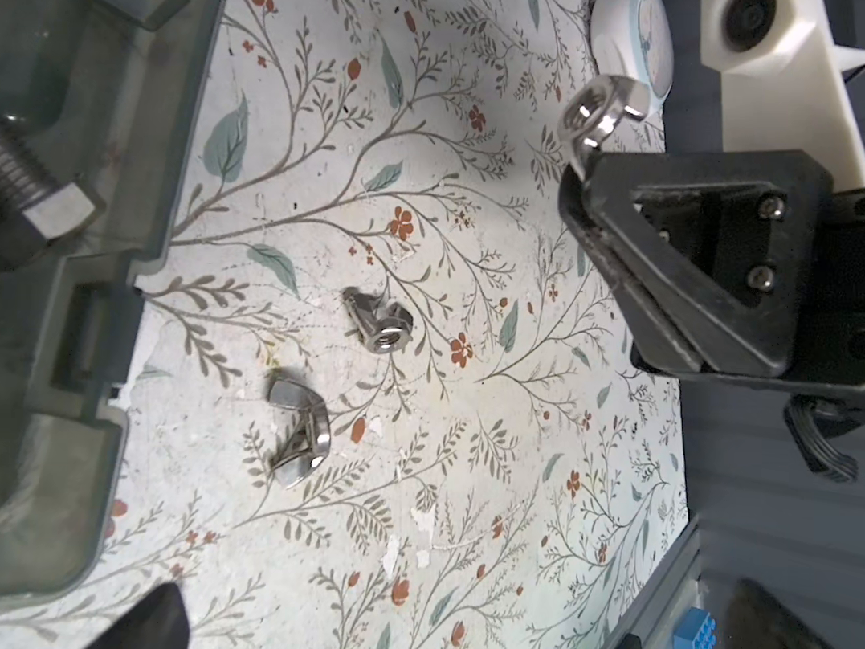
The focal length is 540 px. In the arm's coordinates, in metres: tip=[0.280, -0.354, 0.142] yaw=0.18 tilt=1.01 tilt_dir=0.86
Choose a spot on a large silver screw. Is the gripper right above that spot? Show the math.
Large silver screw: pixel (38, 208)
Going straight down, the gripper lands at: (140, 503)
Gap right in the image ≈ -0.038 m
Gap up in the image ≈ 0.076 m
Image right, in the arm's axes = (cos(yaw), sin(yaw)) = (cos(0.18), sin(0.18)) = (0.984, 0.179)
Image up, in the arm's axes = (-sin(yaw), cos(yaw)) = (-0.179, 0.984)
Move = gap right × image right + gap up × image up = -0.038 × (0.984, 0.179) + 0.076 × (-0.179, 0.984) = (-0.051, 0.068) m
New position = tip + move = (0.280, -0.354) + (-0.051, 0.068) = (0.229, -0.286) m
Distance to move = √((-0.051)² + 0.068²) = 0.085 m
Lined up (within 0.02 m)? 0.085 ≥ 0.02, so no
